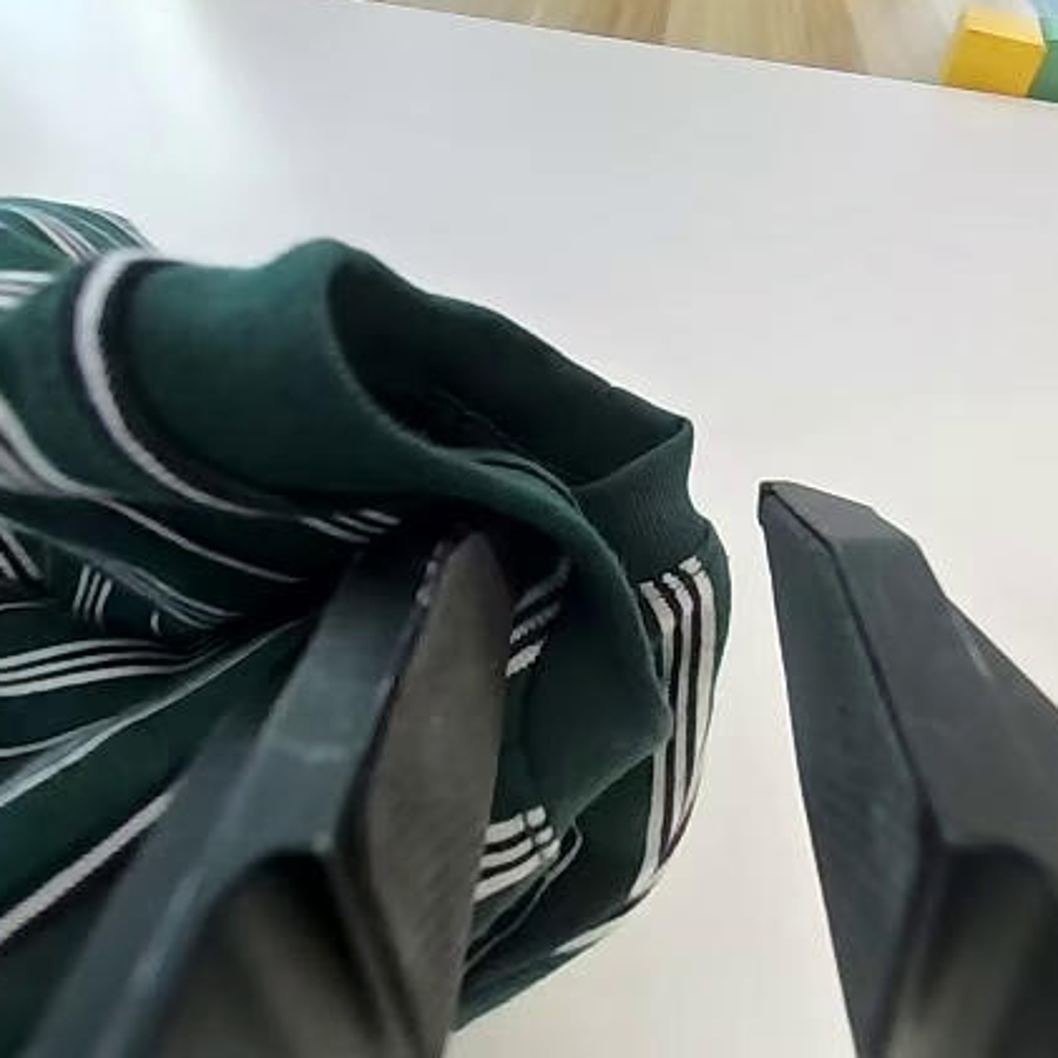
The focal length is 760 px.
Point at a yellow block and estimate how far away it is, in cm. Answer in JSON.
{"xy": [998, 51], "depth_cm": 45.5}
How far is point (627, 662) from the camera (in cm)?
9.7
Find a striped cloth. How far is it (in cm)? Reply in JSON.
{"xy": [104, 466], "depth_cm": 7.1}
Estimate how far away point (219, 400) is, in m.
0.070
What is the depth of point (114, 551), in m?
0.082
